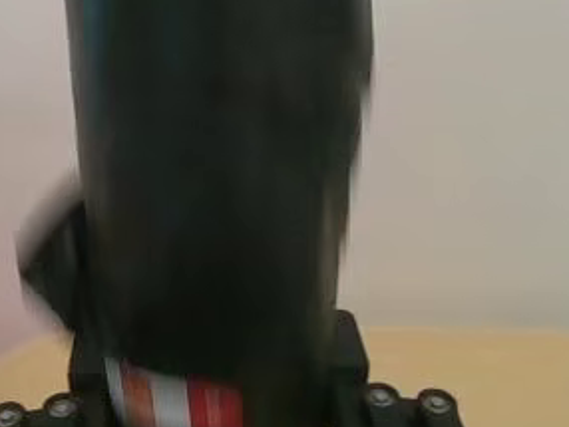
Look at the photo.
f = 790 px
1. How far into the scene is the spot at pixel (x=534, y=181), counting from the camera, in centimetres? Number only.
37.1
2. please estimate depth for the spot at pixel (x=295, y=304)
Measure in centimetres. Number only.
13.5
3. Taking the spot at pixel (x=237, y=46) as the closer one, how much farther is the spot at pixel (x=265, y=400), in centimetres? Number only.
3.3
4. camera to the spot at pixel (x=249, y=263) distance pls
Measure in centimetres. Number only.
12.6
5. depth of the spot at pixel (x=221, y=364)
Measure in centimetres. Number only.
13.5
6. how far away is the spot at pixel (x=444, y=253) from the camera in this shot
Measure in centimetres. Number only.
39.3
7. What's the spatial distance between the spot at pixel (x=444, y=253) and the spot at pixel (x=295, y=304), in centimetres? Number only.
26.8
